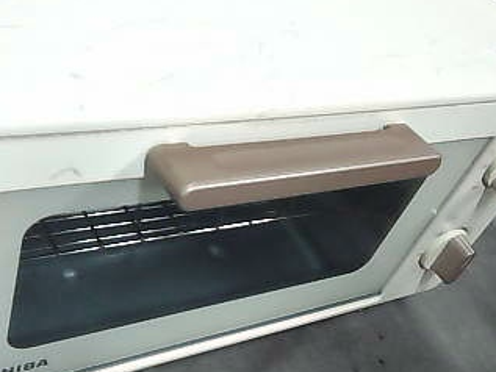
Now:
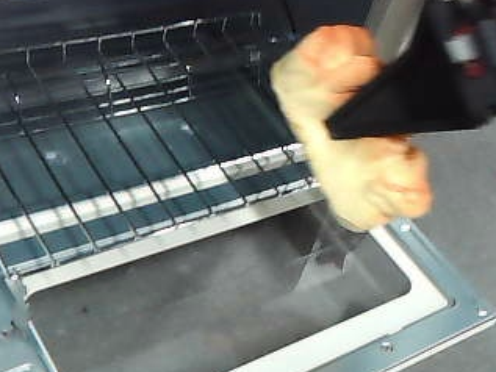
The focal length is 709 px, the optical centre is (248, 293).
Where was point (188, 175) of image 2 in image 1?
[218, 310]
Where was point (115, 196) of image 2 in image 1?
[139, 330]
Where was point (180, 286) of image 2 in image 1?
out of view
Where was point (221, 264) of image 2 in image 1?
out of view
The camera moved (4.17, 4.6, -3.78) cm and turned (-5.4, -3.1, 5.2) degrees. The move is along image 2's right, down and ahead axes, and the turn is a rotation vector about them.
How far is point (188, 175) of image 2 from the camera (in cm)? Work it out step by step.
In image 1: (218, 310)
Lens distortion: small
Corrected for the turn = (218, 310) rotated by (5.4, 3.1, -5.2) degrees = (255, 244)
Parallax in y = 244 - 175 = 69 px
Pixels from centre = 244 - 293 = -49 px
Depth = (focal length · move down - pixels from centre · move ahead) / parallax = (709 · 4.6 - (-49) · (-3.78)) / 69 = (3261.4 - 185.22) / 69 = 3076.18 / 69 = 44.6 cm
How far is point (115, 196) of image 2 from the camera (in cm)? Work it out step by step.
In image 1: (139, 330)
Lens distortion: small
Corrected for the turn = (139, 330) rotated by (5.4, 3.1, -5.2) degrees = (179, 271)
Parallax in y = 271 - 196 = 75 px
Pixels from centre = 271 - 293 = -22 px
Depth = (focal length · move down - pixels from centre · move ahead) / parallax = (709 · 4.6 - (-22) · (-3.78)) / 75 = (3261.4 - 83.16) / 75 = 3178.24 / 75 = 42.4 cm
